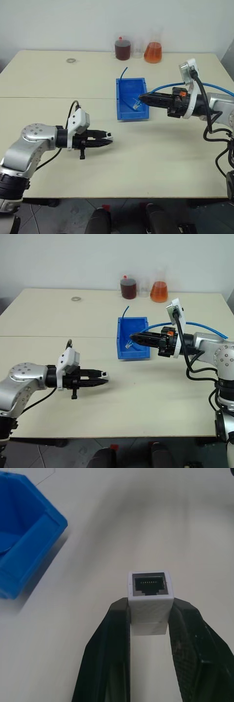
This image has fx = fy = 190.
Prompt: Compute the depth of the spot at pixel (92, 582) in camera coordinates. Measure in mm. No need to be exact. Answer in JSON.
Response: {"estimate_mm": 228}

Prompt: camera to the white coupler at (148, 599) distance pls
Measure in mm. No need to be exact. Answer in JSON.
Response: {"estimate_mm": 85}

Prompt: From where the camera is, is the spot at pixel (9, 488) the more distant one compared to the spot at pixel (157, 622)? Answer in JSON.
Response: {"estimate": true}

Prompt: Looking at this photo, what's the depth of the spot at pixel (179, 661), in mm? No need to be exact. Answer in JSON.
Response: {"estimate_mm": 75}

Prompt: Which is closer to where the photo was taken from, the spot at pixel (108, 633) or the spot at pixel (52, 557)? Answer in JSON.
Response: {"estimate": "spot at pixel (108, 633)"}

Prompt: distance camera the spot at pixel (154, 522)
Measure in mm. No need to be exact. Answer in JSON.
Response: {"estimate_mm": 294}

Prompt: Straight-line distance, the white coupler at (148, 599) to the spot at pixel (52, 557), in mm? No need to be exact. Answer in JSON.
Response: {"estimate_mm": 202}

